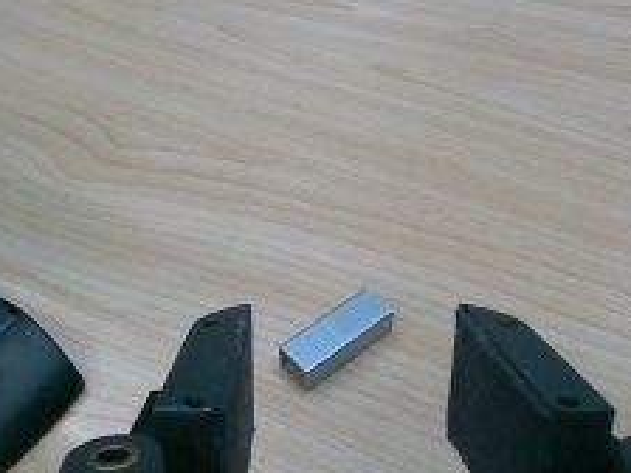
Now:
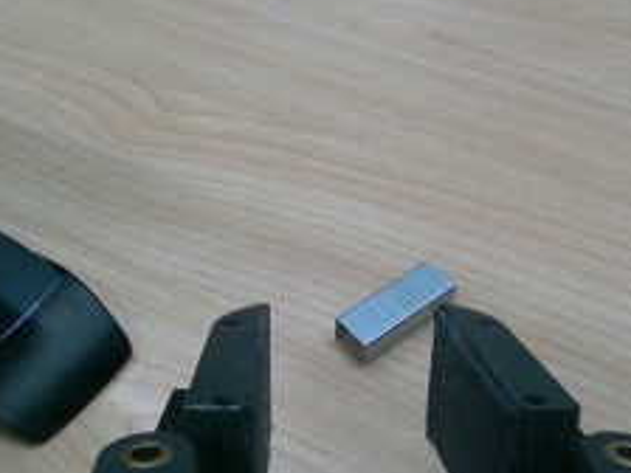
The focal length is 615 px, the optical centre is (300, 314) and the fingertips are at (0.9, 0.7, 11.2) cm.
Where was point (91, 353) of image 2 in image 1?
[43, 388]
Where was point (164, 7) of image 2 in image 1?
[117, 44]
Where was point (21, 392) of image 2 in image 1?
out of view
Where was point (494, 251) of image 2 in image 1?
[432, 276]
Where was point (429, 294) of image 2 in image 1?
[368, 320]
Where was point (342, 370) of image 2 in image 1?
[285, 396]
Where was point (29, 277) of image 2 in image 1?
out of view
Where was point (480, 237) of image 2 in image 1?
[418, 263]
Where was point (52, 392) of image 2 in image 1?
[4, 429]
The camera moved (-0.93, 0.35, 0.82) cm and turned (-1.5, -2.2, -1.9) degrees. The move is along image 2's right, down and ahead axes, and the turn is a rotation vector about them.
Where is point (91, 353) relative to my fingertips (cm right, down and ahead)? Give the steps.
In image 1: (43, 388)
Lens distortion: small
With the camera's turn undone = (43, 388) rotated by (1.5, 2.2, 1.9) degrees = (69, 363)
Disparity in x = 69 − 91 = -22 px
Pixels from centre = 69 − 300 = -231 px
Depth = (focal length × move right − pixels from centre × move ahead) ÷ disparity = (615 × (-0.93) − (-231) × 0.82) ÷ (-22) = (-571.95 − (-189.42)) ÷ (-22) = -382.53 ÷ (-22) = 17.4 cm
Right of the camera = (x − centre x) × depth ÷ focal length = (91 − 300) × 17.4 ÷ 615 = -5.9 cm
Down from the camera = (y − centre y) × depth ÷ focal length = (353 − 314) × 17.4 ÷ 615 = 1.1 cm
From the fingertips = (right, down, depth) − fingertips = (-5.9, 1.1, 17.4) − (0.9, 0.7, 11.2) = (-6.8, 0.4, 6.2) cm
Between the fingers? no
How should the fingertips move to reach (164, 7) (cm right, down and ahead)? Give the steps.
In image 1: (117, 44)
Lens distortion: small
With the camera's turn undone = (117, 44) rotated by (1.5, 2.2, 1.9) degrees = (150, 22)
Disparity in y = 22 − 7 = 15 px
Pixels from centre = 22 − 314 = -292 px
Depth = (focal length × move down − pixels from centre × move ahead) ÷ disparity = (615 × 0.35 − (-292) × 0.82) ÷ 15 = (215.25 − (-239.44)) ÷ 15 = 454.69 ÷ 15 = 30.3 cm
Right of the camera ≈ -6.7 cm
Down from the camera ≈ -15.3 cm
From the fingertips = (right, down, depth) − fingertips = (-6.7, -15.3, 30.3) − (0.9, 0.7, 11.2) = (-7.6, -16.0, 19.1) cm
Between the fingers? no
